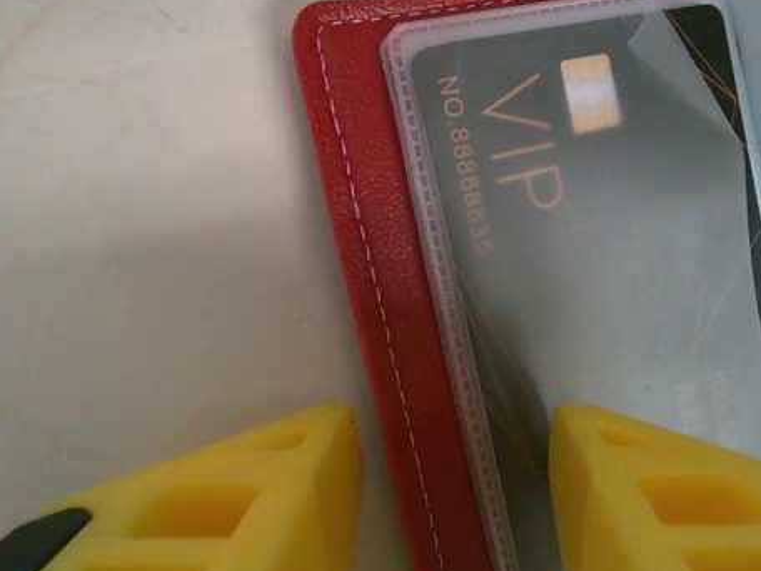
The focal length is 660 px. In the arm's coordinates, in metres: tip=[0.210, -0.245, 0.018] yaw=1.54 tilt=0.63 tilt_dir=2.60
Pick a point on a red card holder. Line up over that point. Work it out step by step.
Red card holder: pixel (337, 35)
Spot straight below the gripper: (452, 437)
Gap right in the picture ≈ -0.016 m
Gap up in the picture ≈ 0.057 m
Picture right, in the arm's axes = (cos(yaw), sin(yaw)) = (cos(1.54), sin(1.54)) = (0.031, 1.000)
Picture up, in the arm's axes = (-sin(yaw), cos(yaw)) = (-1.000, 0.031)
Move = gap right * picture right + gap up * picture up = -0.016 * (0.031, 1.000) + 0.057 * (-1.000, 0.031) = (-0.057, -0.014) m
Target = tip + move = (0.210, -0.245) + (-0.057, -0.014) = (0.153, -0.259) m
Length of the move = sqrt((-0.057)^2 + (-0.014)^2) = 0.059 m
Lined up to begin with (within 0.02 m)? 0.059 >= 0.02, so no
